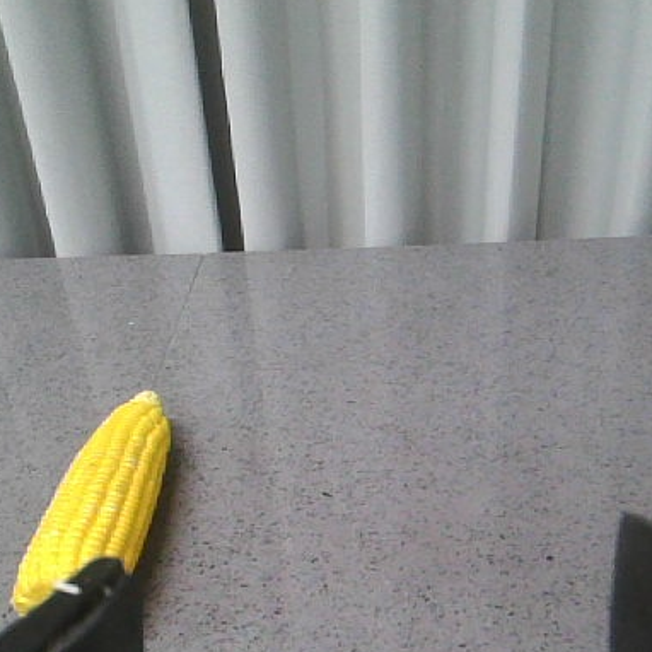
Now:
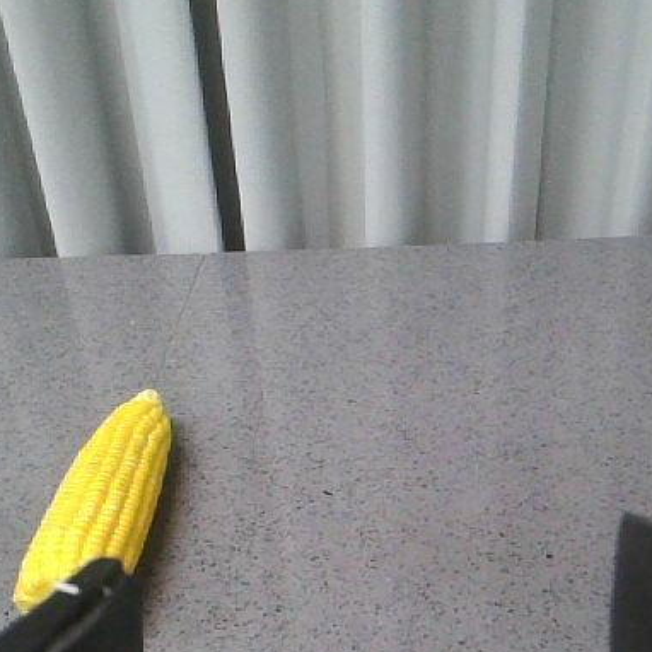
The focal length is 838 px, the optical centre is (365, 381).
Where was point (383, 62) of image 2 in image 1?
[382, 62]
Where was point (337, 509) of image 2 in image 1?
[336, 511]
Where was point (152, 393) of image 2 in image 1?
[151, 394]
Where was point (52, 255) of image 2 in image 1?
[50, 255]
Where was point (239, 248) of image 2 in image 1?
[238, 248]
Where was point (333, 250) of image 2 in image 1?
[333, 250]
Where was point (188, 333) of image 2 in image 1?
[187, 334]
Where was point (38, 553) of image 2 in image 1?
[36, 555]
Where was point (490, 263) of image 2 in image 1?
[491, 264]
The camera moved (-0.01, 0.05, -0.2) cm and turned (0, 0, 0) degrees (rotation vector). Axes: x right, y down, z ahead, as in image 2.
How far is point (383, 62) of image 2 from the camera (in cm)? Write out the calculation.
Same point in image 1: (382, 62)
Lens distortion: small
Without the rotation = (382, 62) rotated by (0, 0, 0) degrees = (382, 62)
Disparity in x = 382 - 383 = -1 px, too small to triangulate
Estimated depth ≈ 69.8 cm
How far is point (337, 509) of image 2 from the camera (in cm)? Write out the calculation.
Same point in image 1: (336, 511)
Lens distortion: small
Without the rotation = (336, 511) rotated by (0, 0, 0) degrees = (336, 511)
Disparity in y = 511 - 509 = 2 px, too small to triangulate
Estimated depth ≈ 46.0 cm
